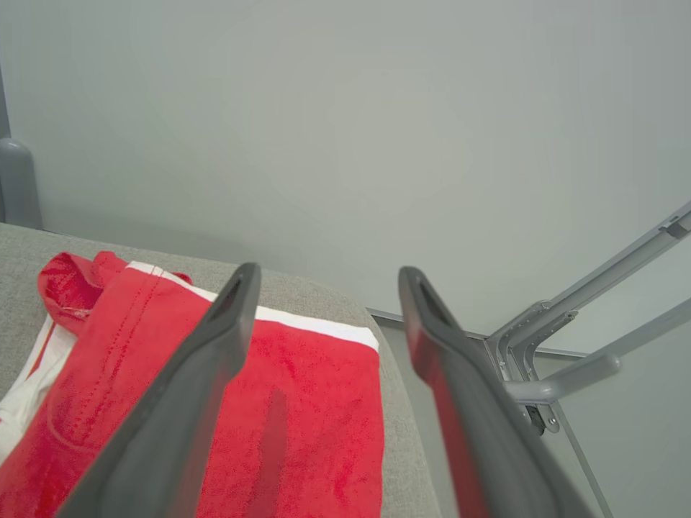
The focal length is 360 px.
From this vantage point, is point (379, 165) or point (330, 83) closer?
point (330, 83)

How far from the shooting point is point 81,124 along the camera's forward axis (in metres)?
0.414

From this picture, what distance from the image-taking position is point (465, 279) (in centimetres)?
76.1

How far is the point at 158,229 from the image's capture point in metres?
0.554

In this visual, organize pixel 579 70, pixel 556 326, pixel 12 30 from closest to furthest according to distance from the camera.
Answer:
pixel 12 30 → pixel 579 70 → pixel 556 326

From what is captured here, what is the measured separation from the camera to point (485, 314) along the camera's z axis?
34.03 inches

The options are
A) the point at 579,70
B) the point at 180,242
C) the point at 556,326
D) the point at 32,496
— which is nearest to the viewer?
the point at 32,496

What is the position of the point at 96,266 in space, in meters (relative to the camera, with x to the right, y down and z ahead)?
(-0.148, 0.004, 0.202)

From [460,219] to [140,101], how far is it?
1.687ft

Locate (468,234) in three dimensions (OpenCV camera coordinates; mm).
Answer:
(227, -47, 658)

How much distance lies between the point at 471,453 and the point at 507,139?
54.3 cm

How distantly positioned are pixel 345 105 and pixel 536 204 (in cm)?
39.1

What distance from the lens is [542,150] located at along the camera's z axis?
53.6 centimetres

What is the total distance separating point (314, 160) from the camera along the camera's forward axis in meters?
0.504

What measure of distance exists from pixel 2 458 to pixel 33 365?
4.7 cm

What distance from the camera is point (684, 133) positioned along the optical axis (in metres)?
0.547

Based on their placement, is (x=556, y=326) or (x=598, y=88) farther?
(x=556, y=326)

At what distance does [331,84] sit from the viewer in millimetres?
427

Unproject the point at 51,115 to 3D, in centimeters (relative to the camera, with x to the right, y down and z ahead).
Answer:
(-35.5, -17.4, 39.9)

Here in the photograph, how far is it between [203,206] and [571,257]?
73.4cm

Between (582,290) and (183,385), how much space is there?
2.766 feet

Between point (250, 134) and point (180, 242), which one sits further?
point (180, 242)

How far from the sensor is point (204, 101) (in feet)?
1.374
